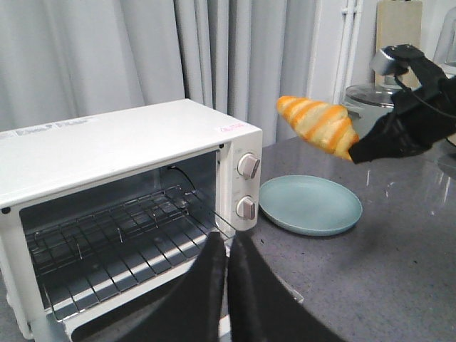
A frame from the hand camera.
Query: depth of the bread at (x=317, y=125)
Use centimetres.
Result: It's roughly 46.5 cm from the lens.
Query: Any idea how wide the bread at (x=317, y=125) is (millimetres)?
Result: I'd put it at 59 mm.
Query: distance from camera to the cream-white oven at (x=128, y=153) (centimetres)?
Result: Depth: 42.9 cm.
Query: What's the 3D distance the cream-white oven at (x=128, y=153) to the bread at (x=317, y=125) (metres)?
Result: Straight line: 0.245 m.
